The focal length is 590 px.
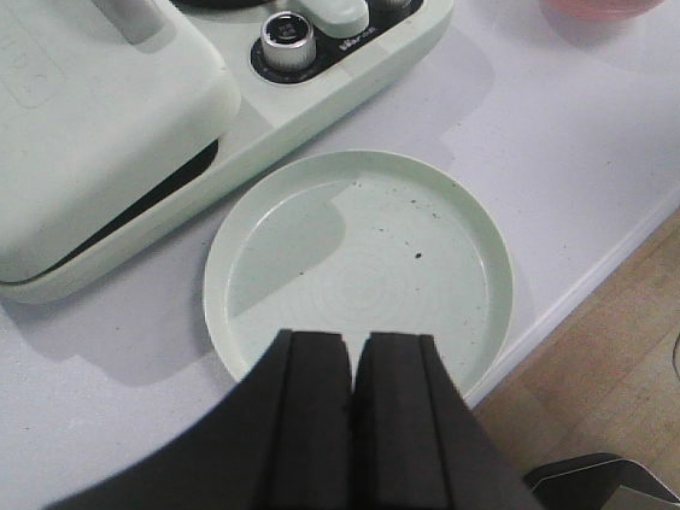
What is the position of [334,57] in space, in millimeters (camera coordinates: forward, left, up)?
(378, 3, 127)

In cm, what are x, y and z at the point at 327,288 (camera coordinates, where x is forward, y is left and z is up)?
(36.9, 0.8, -2.1)

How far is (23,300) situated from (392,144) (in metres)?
0.25

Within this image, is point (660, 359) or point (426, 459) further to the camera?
point (660, 359)

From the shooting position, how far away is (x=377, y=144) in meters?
0.42

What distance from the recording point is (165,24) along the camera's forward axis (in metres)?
0.31

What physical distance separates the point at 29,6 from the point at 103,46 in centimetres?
5.5

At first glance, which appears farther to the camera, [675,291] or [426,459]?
[675,291]

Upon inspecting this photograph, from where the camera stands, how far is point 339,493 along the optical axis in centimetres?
7.3

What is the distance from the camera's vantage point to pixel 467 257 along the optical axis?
0.37 metres

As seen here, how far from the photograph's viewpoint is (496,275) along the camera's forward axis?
0.36 metres

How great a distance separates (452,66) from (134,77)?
9.84 inches

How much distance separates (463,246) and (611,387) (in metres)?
0.88

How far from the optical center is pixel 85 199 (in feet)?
0.97

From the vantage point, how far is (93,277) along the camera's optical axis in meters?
0.34

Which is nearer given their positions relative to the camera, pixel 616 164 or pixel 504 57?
pixel 616 164

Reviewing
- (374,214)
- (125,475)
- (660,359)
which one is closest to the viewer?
(125,475)

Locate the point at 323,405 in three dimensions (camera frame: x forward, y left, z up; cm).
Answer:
(9.1, 0.2, -2.3)

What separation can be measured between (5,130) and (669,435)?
1137 mm

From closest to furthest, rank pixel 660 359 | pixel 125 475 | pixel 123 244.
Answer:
pixel 125 475 → pixel 123 244 → pixel 660 359

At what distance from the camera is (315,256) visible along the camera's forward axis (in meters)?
0.38

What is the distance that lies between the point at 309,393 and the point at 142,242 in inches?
10.95

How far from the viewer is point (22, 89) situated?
0.31m
